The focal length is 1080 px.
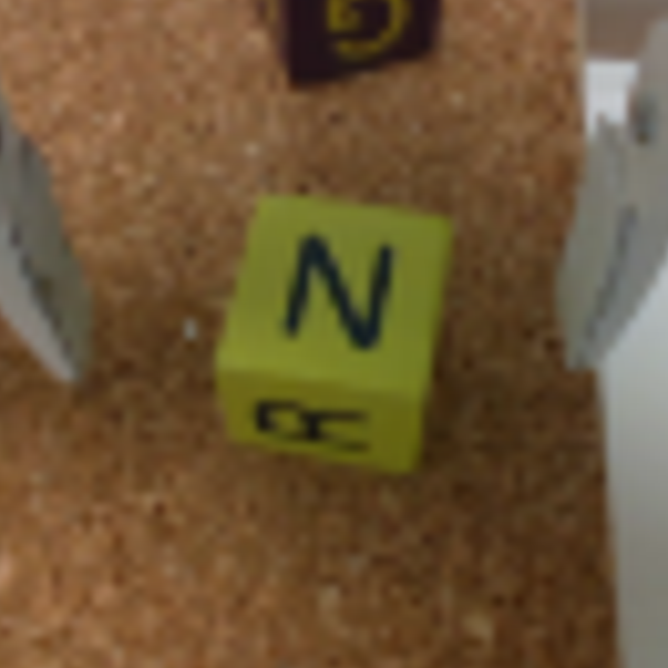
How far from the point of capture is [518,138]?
9.29 inches

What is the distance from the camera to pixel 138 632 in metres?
0.186

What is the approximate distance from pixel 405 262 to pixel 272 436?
0.132ft

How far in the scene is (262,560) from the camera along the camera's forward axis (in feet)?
0.629

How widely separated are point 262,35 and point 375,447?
112mm

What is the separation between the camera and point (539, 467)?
0.653ft

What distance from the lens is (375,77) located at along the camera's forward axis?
0.245 metres

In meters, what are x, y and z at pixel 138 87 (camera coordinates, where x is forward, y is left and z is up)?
(0.245, 0.044, 0.056)

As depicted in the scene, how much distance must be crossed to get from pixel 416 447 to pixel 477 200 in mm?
64

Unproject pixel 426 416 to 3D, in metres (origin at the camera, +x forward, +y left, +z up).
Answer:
(0.202, -0.017, -0.015)

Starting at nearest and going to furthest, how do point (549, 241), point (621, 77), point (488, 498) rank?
point (488, 498)
point (549, 241)
point (621, 77)

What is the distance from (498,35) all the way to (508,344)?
0.082 m

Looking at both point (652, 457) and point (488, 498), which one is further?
point (652, 457)

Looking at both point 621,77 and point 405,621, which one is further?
point 621,77

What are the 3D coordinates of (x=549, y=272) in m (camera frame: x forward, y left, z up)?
(0.219, -0.044, 0.013)

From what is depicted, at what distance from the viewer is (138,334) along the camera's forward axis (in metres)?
0.214

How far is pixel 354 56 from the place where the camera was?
0.784 feet

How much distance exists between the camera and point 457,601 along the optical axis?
18.7cm

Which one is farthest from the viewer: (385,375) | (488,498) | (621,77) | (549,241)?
(621,77)

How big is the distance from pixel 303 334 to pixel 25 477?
6.3 centimetres

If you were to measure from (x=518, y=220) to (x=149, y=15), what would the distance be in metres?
0.102

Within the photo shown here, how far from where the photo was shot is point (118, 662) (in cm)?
18.4

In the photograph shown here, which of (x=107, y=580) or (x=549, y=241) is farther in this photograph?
(x=549, y=241)
